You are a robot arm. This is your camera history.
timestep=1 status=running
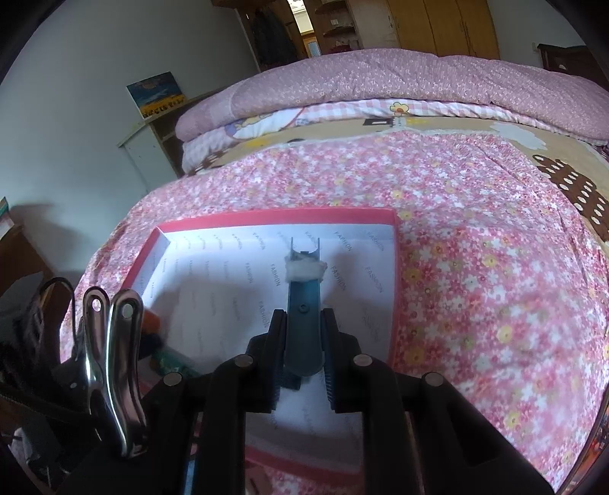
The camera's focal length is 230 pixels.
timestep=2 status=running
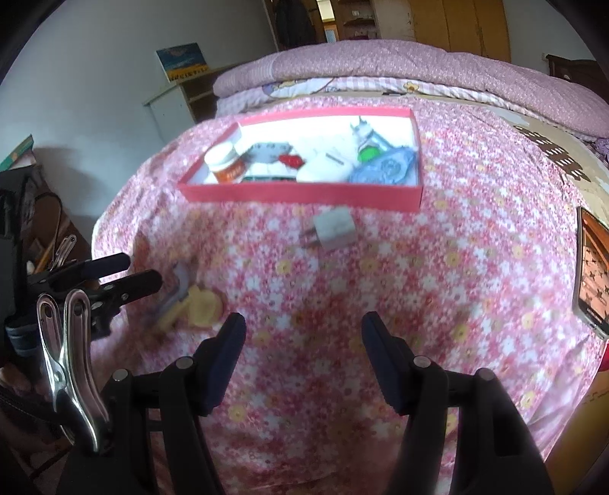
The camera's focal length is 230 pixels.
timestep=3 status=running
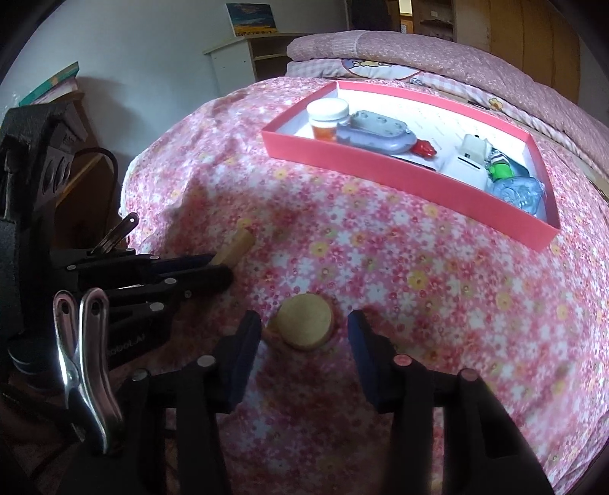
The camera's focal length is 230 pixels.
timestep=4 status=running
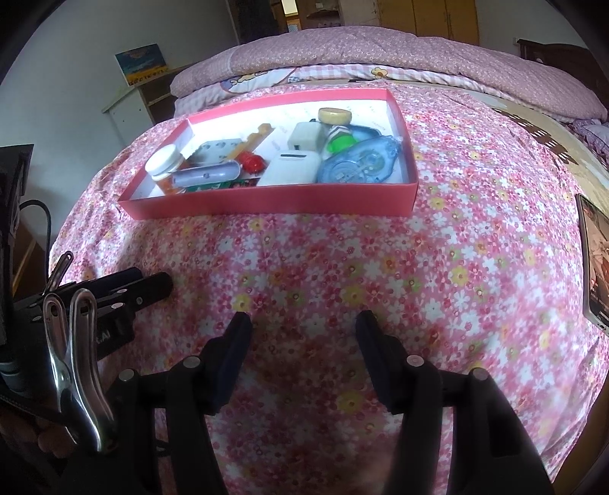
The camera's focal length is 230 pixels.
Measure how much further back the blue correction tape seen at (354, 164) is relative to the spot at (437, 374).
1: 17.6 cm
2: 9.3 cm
2
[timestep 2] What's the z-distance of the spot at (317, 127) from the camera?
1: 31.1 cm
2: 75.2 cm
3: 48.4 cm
1
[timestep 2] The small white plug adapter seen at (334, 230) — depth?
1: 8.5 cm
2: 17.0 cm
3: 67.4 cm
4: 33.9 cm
2
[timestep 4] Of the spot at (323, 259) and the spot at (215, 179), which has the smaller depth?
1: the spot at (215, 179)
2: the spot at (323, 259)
2
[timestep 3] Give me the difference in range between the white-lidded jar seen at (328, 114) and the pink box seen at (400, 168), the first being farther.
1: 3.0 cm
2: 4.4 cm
1
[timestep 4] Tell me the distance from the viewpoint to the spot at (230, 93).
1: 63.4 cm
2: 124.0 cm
1
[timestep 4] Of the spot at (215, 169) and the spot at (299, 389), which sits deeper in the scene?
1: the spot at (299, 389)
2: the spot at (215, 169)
2
